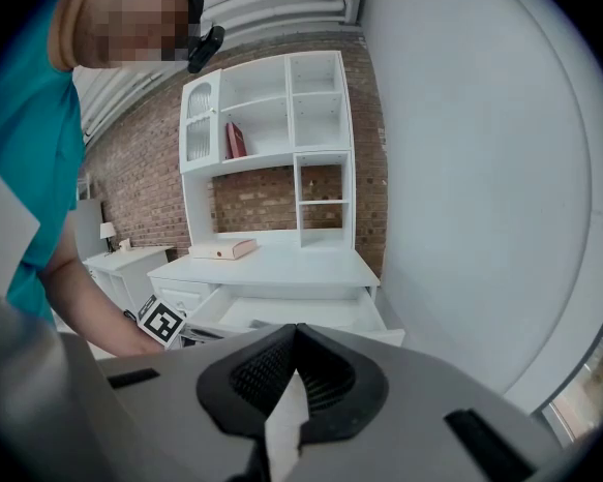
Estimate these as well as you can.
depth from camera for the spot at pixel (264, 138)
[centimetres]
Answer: 92.1
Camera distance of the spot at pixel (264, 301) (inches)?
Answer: 23.5
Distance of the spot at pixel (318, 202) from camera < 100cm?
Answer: Yes.
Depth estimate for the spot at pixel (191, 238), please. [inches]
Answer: 34.7
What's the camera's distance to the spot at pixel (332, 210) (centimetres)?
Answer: 106.9
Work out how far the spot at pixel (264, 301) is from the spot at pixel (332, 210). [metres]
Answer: 0.754
